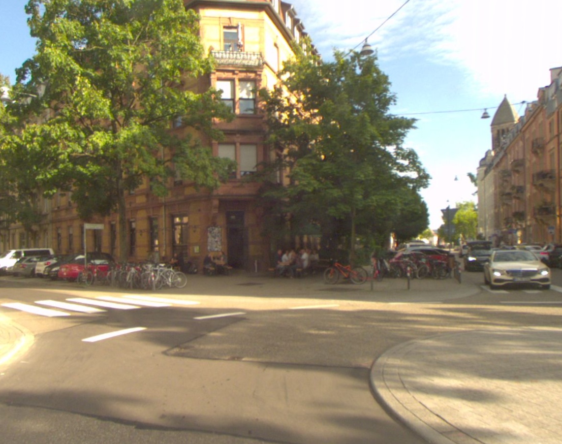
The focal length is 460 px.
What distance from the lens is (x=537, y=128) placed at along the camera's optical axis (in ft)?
187

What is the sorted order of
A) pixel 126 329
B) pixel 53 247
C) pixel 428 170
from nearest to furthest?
pixel 126 329 < pixel 428 170 < pixel 53 247

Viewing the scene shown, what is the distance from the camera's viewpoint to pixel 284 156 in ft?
96.9

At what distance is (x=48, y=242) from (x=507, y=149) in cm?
6692

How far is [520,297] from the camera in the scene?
14922 millimetres

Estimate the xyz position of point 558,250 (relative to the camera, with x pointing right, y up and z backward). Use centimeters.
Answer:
(1757, -197, -3242)

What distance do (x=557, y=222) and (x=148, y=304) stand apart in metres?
44.9

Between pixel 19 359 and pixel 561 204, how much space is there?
49.8 metres

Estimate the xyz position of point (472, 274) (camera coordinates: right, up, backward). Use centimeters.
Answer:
(1086, -313, -2844)

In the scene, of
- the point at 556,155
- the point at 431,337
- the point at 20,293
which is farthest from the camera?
the point at 556,155

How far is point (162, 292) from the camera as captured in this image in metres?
17.6

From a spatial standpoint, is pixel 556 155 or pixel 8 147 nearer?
pixel 8 147

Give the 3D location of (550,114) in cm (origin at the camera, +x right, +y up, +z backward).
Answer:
(2560, 1028, -4940)

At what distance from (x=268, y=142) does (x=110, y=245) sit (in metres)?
17.2

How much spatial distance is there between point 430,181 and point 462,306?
26.6 ft

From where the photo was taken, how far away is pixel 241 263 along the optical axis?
3272cm

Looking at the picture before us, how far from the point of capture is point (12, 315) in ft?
37.0

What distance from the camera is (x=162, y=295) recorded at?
1688 cm

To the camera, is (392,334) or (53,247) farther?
(53,247)

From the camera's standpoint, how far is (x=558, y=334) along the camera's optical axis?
8425 mm

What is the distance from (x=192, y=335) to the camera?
854cm

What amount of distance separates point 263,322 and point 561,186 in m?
45.2

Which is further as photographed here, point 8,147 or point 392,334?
point 8,147
